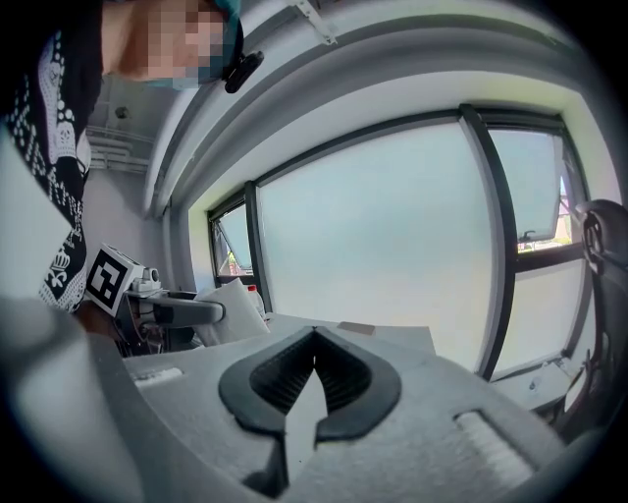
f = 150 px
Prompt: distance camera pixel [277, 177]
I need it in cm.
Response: About 111.3 cm

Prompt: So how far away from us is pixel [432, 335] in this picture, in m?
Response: About 0.687 m

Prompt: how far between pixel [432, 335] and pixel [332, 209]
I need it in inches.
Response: About 39.6 in

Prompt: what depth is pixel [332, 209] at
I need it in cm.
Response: About 93.8 cm

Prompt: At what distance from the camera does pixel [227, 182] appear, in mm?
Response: About 1087 mm

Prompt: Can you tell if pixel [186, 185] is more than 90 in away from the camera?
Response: No

